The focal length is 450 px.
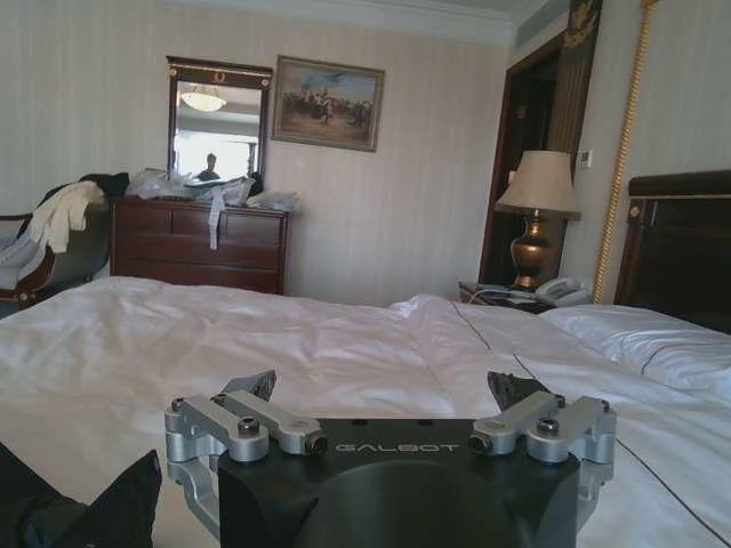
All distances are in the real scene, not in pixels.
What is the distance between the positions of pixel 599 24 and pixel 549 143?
0.653 metres

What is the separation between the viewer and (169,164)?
3363mm

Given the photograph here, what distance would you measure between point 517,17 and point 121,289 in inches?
133.27

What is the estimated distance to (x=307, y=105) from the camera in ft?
11.228

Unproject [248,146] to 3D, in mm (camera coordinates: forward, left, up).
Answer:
(3405, 852, 992)

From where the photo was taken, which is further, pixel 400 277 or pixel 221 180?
pixel 400 277

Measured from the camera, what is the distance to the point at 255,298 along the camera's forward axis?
1542 millimetres

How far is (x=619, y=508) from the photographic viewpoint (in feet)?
1.611

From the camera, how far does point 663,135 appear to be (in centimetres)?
183.6

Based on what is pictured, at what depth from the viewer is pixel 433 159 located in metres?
3.599

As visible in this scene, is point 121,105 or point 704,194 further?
point 121,105

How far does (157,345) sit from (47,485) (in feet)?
1.709

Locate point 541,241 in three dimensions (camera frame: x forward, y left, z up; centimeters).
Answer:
(235.2, -95.8, 18.5)

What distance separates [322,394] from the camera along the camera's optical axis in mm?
837

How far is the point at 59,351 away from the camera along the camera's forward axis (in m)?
0.916

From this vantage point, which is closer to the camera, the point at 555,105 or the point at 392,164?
the point at 555,105

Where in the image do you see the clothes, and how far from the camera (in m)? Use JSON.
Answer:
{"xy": [69, 507], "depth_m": 0.410}

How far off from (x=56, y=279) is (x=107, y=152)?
109.1 cm
